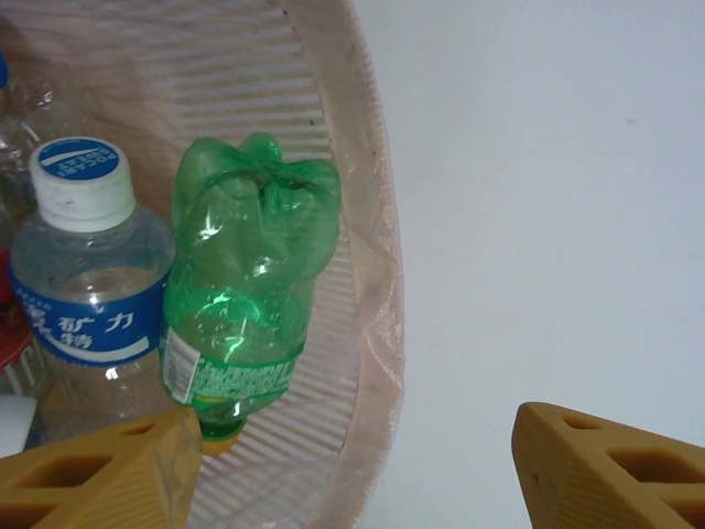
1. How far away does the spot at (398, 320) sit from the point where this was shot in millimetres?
209 mm
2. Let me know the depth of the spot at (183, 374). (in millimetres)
168 mm
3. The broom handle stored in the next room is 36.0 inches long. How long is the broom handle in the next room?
36.0 inches
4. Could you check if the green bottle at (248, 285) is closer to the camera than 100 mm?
no
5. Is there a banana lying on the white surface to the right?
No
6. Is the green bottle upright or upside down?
Upside down
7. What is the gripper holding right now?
Nothing
